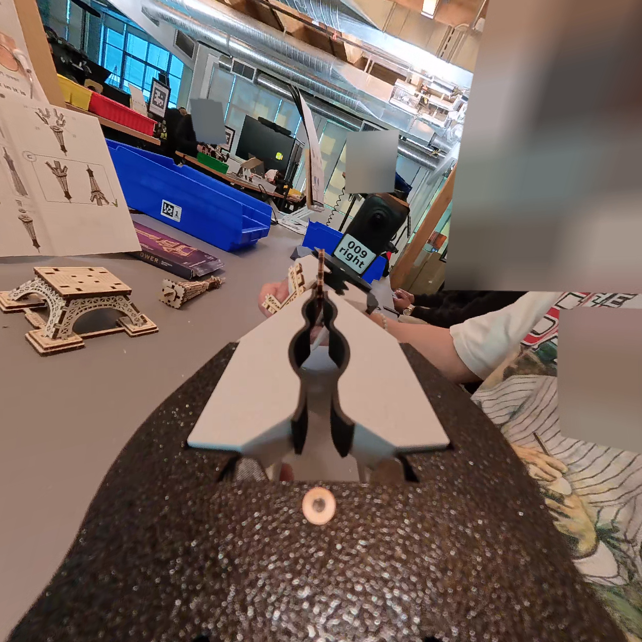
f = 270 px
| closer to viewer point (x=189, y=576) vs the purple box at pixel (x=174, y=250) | Point (x=189, y=576). |
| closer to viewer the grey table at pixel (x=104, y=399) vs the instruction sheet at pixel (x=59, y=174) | The grey table. |
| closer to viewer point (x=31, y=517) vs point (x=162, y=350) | Point (x=31, y=517). |
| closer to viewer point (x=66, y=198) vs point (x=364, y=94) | Point (x=66, y=198). |
